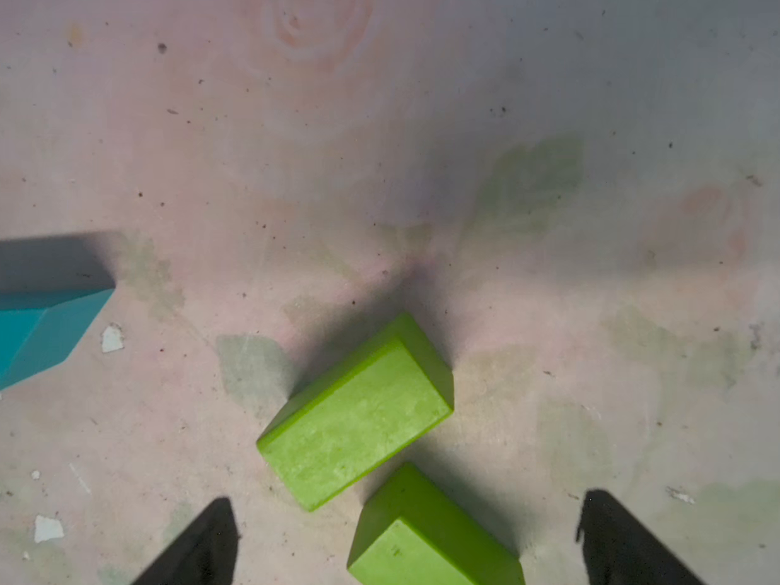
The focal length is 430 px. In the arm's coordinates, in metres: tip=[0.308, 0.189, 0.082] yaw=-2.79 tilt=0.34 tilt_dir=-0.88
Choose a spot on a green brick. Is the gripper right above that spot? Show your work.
Green brick: pixel (371, 406)
Going straight down, the gripper lands at: (414, 414)
Gap right in the image ≈ -0.014 m
Gap up in the image ≈ 0.002 m
Image right, in the arm's axes = (cos(yaw), sin(yaw)) = (cos(-2.79), sin(-2.79)) = (-0.939, -0.344)
Image up, in the arm's axes = (-sin(yaw), cos(yaw)) = (0.344, -0.939)
Move = gap right × image right + gap up × image up = -0.014 × (-0.939, -0.344) + 0.002 × (0.344, -0.939) = (0.014, 0.003) m
Target = tip + move = (0.308, 0.189) + (0.014, 0.003) = (0.322, 0.192) m
Length of the move = √(0.014² + 0.003²) = 0.014 m
Lined up (within 0.02 m)? 0.014 < 0.02, so yes
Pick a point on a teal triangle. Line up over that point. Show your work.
Teal triangle: pixel (5, 337)
Going straight down, the gripper lands at: (414, 414)
Gap right in the image ≈ -0.139 m
Gap up in the image ≈ 0.019 m
Image right, in the arm's axes = (cos(yaw), sin(yaw)) = (cos(-2.79), sin(-2.79)) = (-0.939, -0.344)
Image up, in the arm's axes = (-sin(yaw), cos(yaw)) = (0.344, -0.939)
Move = gap right × image right + gap up × image up = -0.139 × (-0.939, -0.344) + 0.019 × (0.344, -0.939) = (0.137, 0.030) m
Target = tip + move = (0.308, 0.189) + (0.137, 0.030) = (0.445, 0.219) m
Length of the move = √(0.137² + 0.030²) = 0.140 m
Lined up already (within 0.02 m)? 0.140 ≥ 0.02, so no
